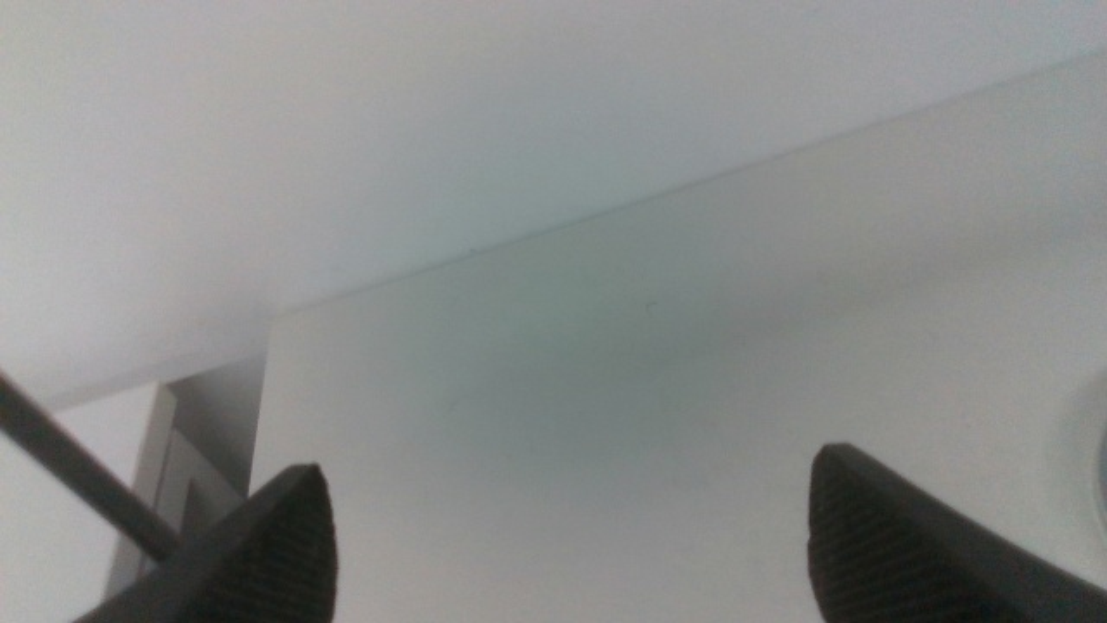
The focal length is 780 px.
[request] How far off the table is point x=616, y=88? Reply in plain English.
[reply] Point x=616, y=88 is 10.6 centimetres above the table.
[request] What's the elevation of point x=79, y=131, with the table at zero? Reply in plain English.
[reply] Measured up from the table, point x=79, y=131 is at 20.4 centimetres.
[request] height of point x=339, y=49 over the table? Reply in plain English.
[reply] Measured up from the table, point x=339, y=49 is at 19.9 centimetres.
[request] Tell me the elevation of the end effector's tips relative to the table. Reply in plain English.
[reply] To bring its tips level with the table, the hand must descend 27.8 centimetres.
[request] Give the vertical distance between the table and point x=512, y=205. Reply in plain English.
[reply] Point x=512, y=205 is 3.7 centimetres above the table.
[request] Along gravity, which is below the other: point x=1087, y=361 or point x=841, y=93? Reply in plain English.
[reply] The one that's lower is point x=1087, y=361.
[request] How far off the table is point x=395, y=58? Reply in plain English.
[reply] Measured up from the table, point x=395, y=58 is at 18.1 centimetres.
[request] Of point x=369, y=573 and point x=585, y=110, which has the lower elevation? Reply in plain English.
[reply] Of point x=369, y=573 and point x=585, y=110, point x=369, y=573 is lower.
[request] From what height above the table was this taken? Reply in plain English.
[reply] The lens's height over the table is 37.9 centimetres.
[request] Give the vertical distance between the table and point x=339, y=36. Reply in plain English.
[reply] Measured up from the table, point x=339, y=36 is at 20.7 centimetres.
